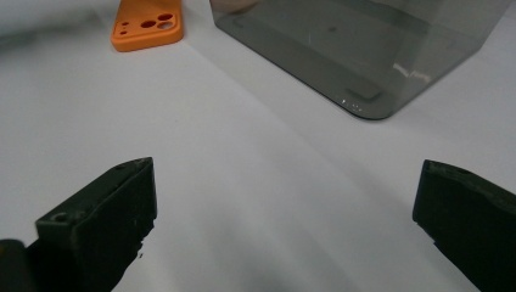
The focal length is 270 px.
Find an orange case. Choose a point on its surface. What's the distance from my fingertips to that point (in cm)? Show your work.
Where the fingertips would meet: at (278, 161), depth ≈ 11.2 cm
Orange case: at (147, 27), depth ≈ 28.7 cm
Ahead = object depth − fingertip depth = 28.7 − 11.2 = 17.5 cm
Right of the fingertips ≈ -12.9 cm
Down from the fingertips ≈ -13.6 cm
Total distance = √(ahead² + right² + down²) = √(17.5² + (-12.9)² + (-13.6)²) = 25.6 cm
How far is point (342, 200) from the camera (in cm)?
15.3
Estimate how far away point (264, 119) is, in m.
0.199
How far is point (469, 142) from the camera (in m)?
0.171
